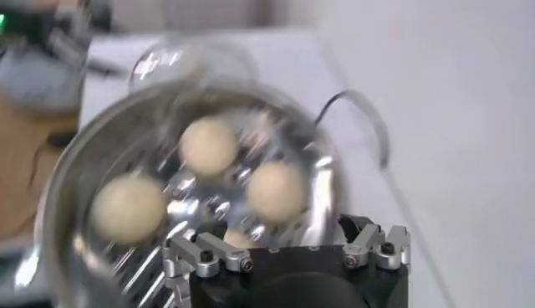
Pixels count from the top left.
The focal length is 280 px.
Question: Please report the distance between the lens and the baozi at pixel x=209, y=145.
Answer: About 34.4 centimeters.

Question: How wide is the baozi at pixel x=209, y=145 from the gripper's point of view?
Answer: About 7.6 centimeters.

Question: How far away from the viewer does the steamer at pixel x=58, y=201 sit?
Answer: About 26.4 centimeters.

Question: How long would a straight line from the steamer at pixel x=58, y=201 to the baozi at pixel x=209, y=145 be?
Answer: About 16.3 centimeters.

